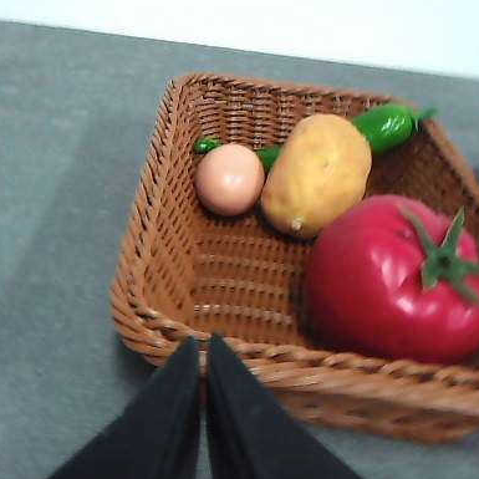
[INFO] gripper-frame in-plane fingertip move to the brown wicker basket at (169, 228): 1.8 centimeters to the left; 3.5 centimeters down
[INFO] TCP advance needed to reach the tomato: 10.2 centimeters
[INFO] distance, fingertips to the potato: 21.1 centimeters
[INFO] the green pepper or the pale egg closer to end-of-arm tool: the pale egg
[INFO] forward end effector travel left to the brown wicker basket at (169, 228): 16.1 centimeters
